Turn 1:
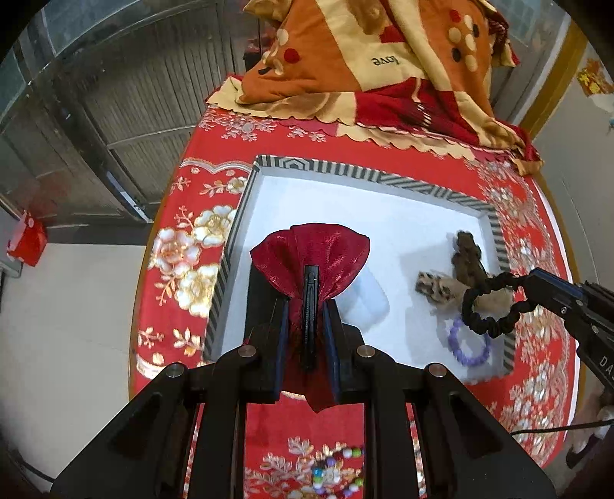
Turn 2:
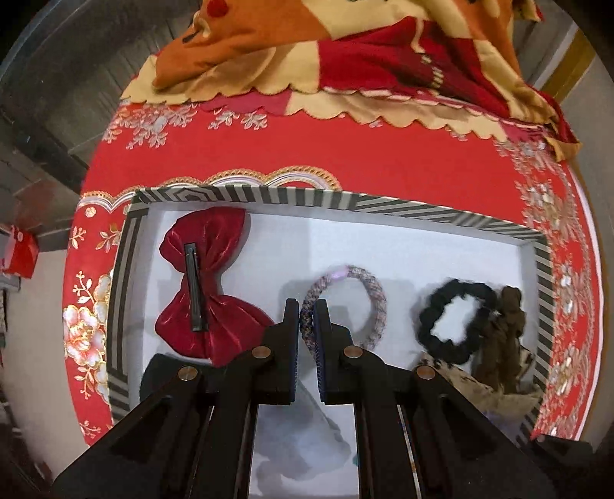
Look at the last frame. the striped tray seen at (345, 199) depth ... 13.2cm.
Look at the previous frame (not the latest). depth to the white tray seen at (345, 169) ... 26.1cm.
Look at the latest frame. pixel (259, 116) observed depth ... 18.9cm.
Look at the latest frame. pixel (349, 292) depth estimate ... 14.7cm.
